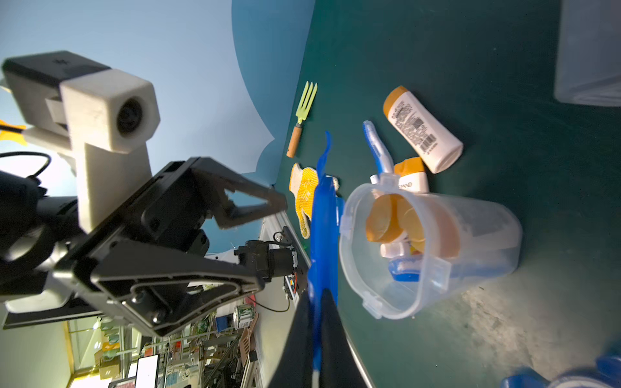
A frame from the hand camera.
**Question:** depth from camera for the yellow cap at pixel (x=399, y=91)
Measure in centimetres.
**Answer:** 28.5 cm

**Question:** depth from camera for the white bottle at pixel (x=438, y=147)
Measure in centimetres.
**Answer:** 23.0 cm

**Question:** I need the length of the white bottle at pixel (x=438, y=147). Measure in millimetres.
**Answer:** 118 mm

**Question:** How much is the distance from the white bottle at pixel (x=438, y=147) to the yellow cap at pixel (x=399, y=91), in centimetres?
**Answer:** 9.6 cm

